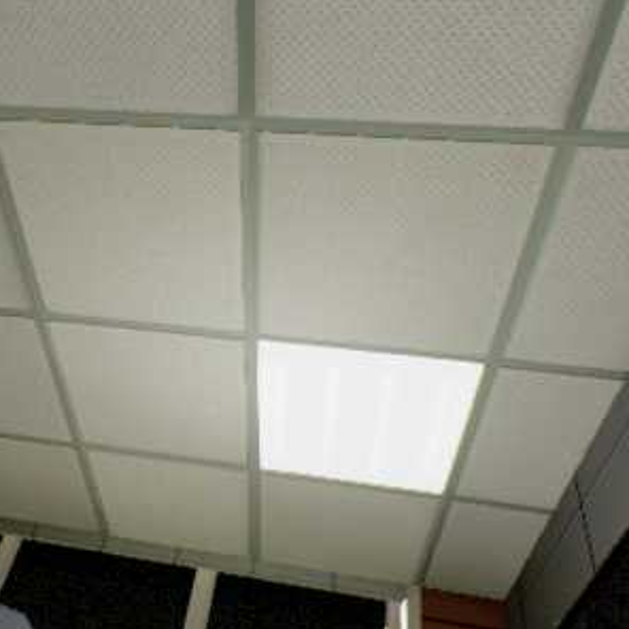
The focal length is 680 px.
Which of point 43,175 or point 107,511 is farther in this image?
point 107,511

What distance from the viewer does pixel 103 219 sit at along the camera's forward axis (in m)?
2.61

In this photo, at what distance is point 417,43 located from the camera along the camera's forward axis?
2101mm

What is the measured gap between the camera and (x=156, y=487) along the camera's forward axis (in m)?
3.87

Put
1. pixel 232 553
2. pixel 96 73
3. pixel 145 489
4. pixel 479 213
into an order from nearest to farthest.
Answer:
pixel 96 73
pixel 479 213
pixel 145 489
pixel 232 553

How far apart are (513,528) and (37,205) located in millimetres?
2865

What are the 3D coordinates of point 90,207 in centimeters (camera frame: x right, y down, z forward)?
(-89, -42, 257)

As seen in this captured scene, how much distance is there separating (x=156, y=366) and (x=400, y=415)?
3.80 ft

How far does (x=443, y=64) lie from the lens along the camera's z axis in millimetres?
2140

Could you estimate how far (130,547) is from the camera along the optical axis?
14.1ft

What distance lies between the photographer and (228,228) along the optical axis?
259cm

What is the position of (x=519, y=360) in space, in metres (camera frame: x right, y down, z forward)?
(0.81, 0.19, 2.94)

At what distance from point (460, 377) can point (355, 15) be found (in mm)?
1569

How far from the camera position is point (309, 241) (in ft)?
8.54

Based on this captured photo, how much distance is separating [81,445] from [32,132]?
195 centimetres

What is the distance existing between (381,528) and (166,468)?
1245 millimetres

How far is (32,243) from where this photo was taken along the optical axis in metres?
2.71

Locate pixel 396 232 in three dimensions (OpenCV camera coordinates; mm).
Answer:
(275, -291, 2552)

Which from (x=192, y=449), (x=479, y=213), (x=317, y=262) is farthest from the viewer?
(x=192, y=449)

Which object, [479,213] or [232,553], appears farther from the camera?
[232,553]

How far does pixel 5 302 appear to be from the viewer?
2961 millimetres

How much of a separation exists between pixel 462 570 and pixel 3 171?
3.29 meters
